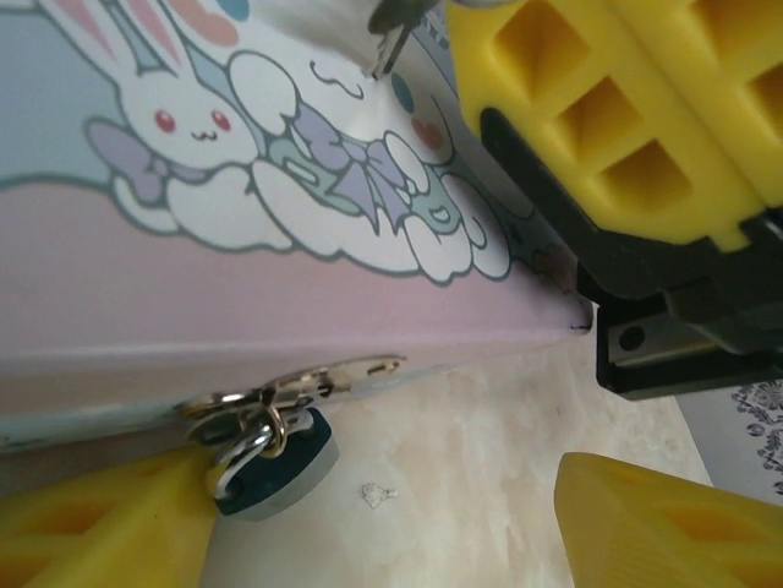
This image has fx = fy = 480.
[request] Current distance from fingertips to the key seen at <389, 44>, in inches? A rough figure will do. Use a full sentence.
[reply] The distance from the fingertips to the key seen at <389, 44> is 3 in.
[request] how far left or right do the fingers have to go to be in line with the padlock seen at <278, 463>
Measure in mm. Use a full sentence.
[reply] Laterally, the padlock seen at <278, 463> lies away from the gripper tips by 20 mm to the left.
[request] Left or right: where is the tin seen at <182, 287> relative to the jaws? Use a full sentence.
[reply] To bring the tool in line with the tin seen at <182, 287>, nudge it left.
